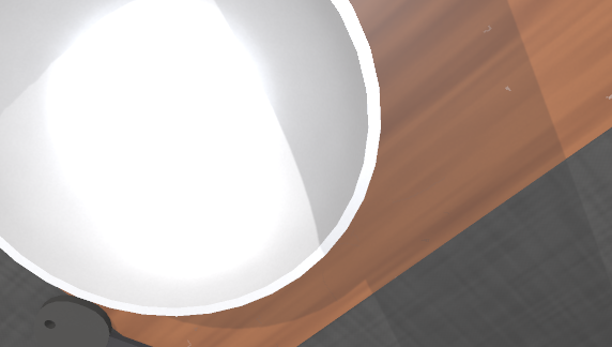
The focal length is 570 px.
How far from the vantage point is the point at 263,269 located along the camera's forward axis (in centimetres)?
16.4

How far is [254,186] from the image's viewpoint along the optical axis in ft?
0.565

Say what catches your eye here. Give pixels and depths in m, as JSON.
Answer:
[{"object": "bowl", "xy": [151, 116], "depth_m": 0.164}]

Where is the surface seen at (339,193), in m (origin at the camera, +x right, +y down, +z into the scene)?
(0.009, 0.005, 0.154)

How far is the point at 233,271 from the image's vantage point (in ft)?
0.549

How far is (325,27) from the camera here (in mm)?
140

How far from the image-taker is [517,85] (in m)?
0.169

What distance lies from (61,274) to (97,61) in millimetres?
61

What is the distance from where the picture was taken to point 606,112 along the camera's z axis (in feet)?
0.569

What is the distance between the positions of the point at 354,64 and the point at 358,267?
0.264ft

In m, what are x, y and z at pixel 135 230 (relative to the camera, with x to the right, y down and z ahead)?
(-0.053, 0.018, 0.173)

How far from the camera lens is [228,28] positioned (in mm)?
155

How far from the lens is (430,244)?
0.625 feet
